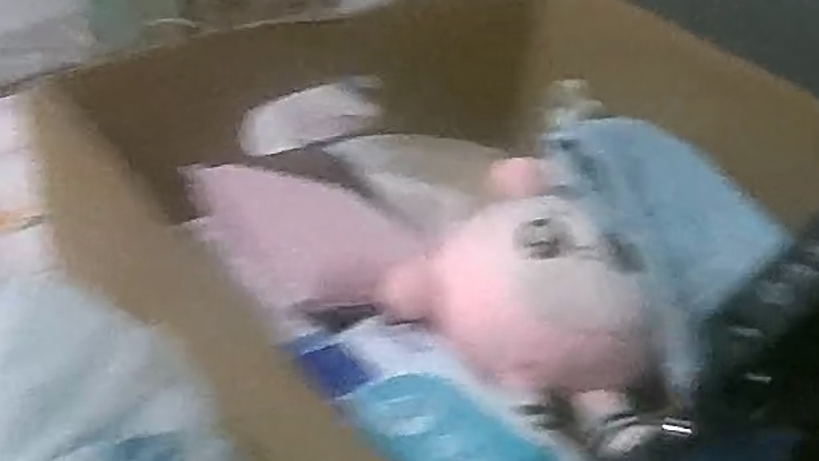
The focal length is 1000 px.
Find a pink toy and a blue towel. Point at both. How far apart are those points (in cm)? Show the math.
Pink toy: at (527, 287), depth ~ 37.4 cm
Blue towel: at (696, 239), depth ~ 41.0 cm
Offset in the image plane ~ 7.9 cm
Depth offset = 41.0 - 37.4 = 3.6 cm
Straight-line distance = sqrt(offset in the image plane**2 + depth offset**2) = sqrt(7.9**2 + 3.6**2) = 8.7 cm
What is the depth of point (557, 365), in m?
0.38
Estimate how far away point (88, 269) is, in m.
0.38
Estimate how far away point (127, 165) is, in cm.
44.1
